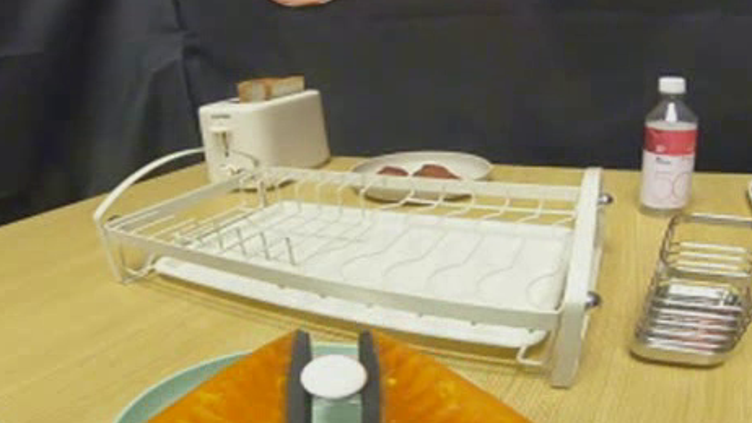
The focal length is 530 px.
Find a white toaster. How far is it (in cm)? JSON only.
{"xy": [264, 129], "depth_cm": 72.3}
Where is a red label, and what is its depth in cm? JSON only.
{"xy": [669, 143], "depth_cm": 47.1}
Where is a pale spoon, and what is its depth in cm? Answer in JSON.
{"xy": [332, 378], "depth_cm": 11.8}
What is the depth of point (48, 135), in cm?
108.0
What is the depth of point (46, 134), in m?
1.076
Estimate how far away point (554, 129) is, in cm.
87.3
